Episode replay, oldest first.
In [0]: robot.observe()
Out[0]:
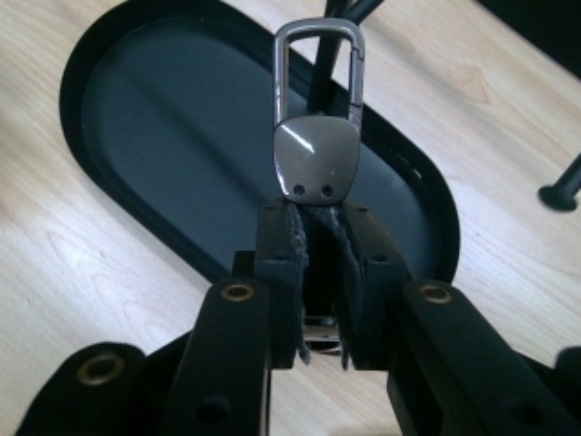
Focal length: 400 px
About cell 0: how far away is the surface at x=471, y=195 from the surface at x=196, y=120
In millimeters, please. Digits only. 208
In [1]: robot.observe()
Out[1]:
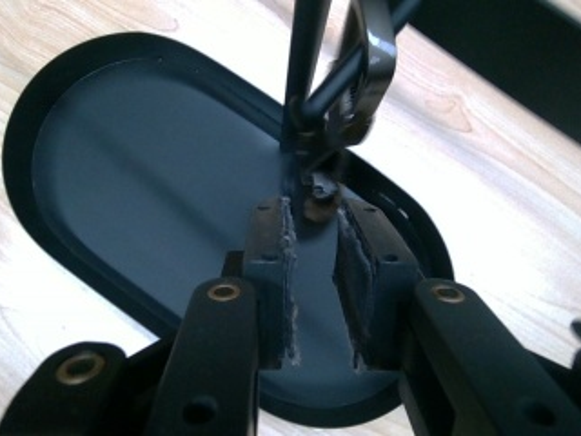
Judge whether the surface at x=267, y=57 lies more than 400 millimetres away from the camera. Nope.
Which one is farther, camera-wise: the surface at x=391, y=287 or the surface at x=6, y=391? surface at x=6, y=391
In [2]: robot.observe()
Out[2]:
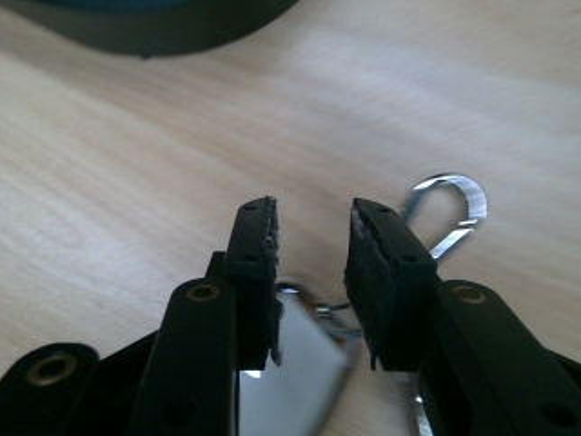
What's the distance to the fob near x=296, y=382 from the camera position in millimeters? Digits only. 132
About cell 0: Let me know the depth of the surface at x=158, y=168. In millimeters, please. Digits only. 282
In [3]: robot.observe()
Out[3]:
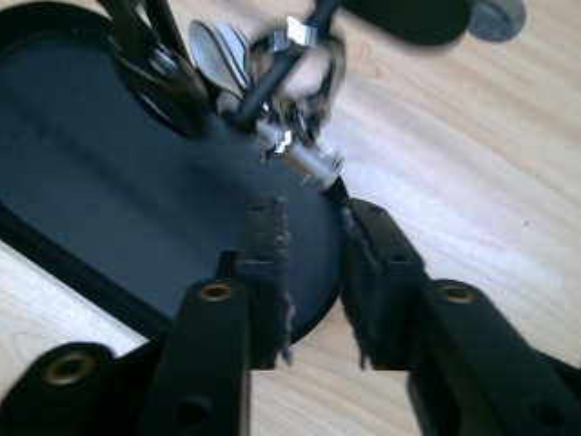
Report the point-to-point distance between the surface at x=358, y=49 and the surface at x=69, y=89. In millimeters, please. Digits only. 209
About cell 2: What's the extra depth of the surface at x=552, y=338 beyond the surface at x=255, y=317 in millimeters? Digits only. 57
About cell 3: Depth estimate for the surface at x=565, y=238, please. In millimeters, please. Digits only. 269
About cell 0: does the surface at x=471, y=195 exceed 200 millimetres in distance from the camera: Yep.
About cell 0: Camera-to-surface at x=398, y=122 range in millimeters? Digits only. 296
